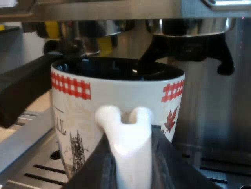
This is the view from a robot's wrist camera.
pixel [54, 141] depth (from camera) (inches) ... 13.9
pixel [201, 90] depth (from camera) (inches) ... 10.9
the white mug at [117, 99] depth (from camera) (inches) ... 4.6
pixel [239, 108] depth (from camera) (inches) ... 10.7
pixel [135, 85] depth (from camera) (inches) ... 4.6
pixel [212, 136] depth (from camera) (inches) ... 11.7
